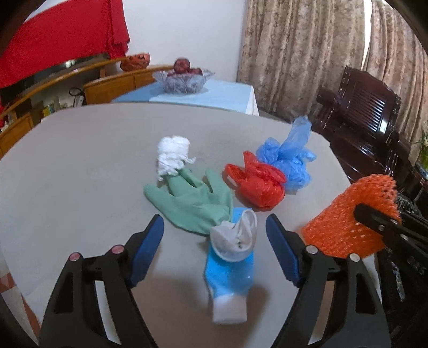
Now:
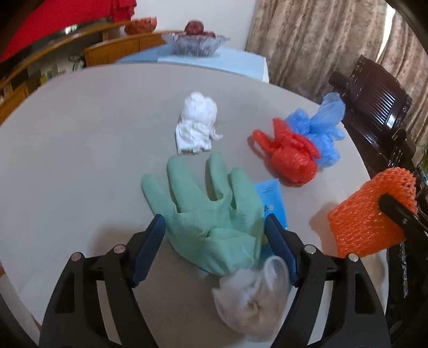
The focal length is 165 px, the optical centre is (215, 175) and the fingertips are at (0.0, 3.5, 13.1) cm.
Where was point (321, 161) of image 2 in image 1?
[290, 185]
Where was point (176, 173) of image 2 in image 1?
[160, 198]
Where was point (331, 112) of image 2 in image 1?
[297, 136]
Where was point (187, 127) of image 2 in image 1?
[165, 166]
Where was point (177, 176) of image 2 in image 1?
[161, 200]
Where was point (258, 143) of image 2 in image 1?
[230, 175]
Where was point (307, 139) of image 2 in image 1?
[273, 167]
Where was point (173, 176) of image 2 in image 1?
[157, 201]
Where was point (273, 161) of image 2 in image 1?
[241, 190]
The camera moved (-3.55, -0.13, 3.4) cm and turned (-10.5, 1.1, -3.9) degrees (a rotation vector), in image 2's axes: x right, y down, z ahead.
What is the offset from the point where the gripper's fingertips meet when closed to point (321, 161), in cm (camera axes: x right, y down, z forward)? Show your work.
In image 1: (290, 185)
Lens distortion: too large to triangulate
Depth ≈ 18.0 cm
Right of the camera ≈ 13.5 cm
Down from the camera ≈ -1.8 cm
From the fingertips = (right, down, depth) - fingertips = (13.5, -1.8, 18.0) - (0.0, 3.5, 13.1) = (13.5, -5.3, 4.9) cm
Between the fingers? no
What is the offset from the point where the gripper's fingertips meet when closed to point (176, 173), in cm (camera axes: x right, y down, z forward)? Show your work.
In image 1: (160, 198)
Lens distortion: too large to triangulate
Depth ≈ 15.0 cm
Right of the camera = (x - centre x) · depth / focal length = (176 - 215) · 15.0 / 165 = -3.5 cm
Down from the camera = (y - centre y) · depth / focal length = (173 - 175) · 15.0 / 165 = -0.2 cm
From the fingertips = (right, down, depth) - fingertips = (-3.5, -0.2, 15.0) - (0.0, 3.5, 13.1) = (-3.5, -3.7, 1.9) cm
Between the fingers? no
